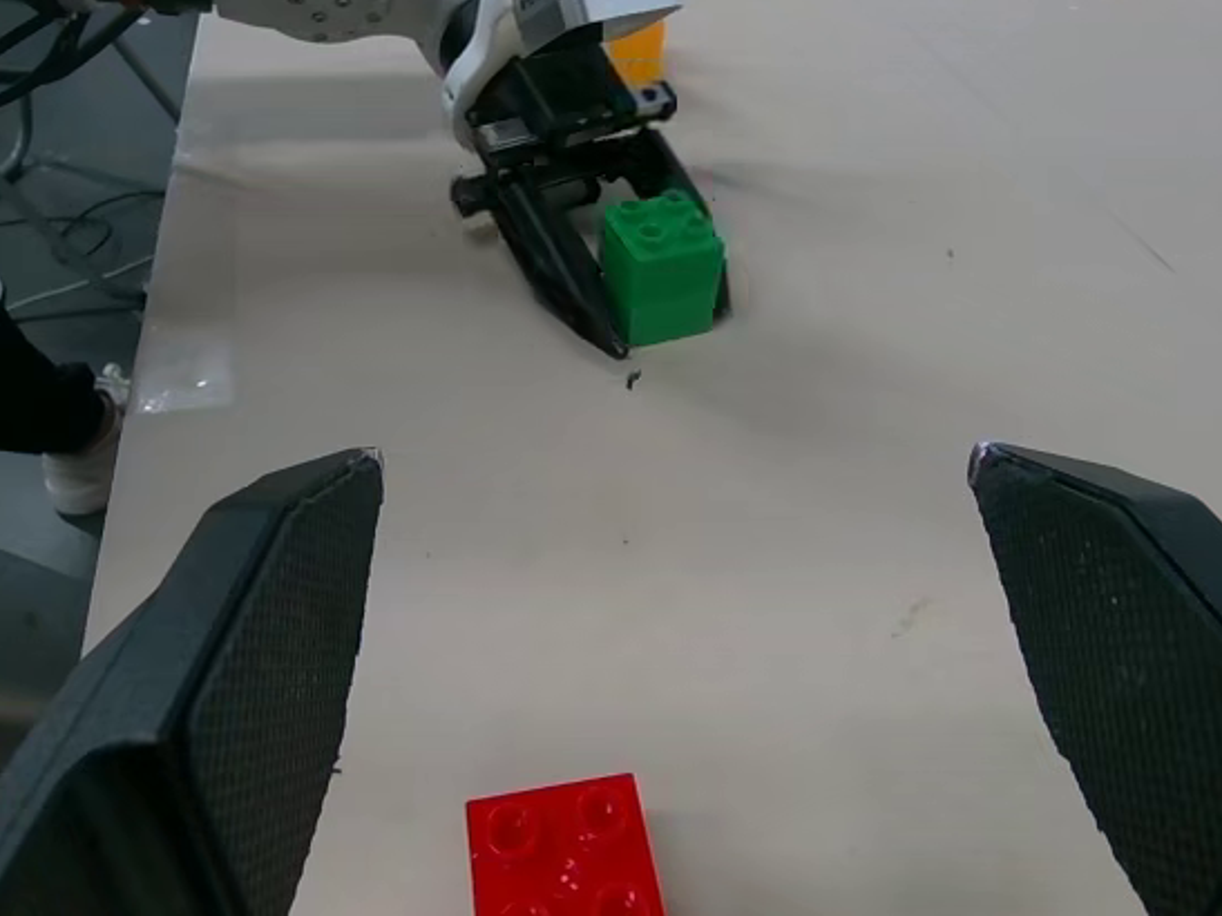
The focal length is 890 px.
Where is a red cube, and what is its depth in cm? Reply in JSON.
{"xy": [568, 854], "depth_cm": 15.4}
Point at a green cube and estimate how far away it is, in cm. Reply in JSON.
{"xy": [662, 266], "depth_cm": 28.1}
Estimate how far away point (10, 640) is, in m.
0.383
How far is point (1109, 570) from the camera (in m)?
0.076
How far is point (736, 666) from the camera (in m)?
0.221
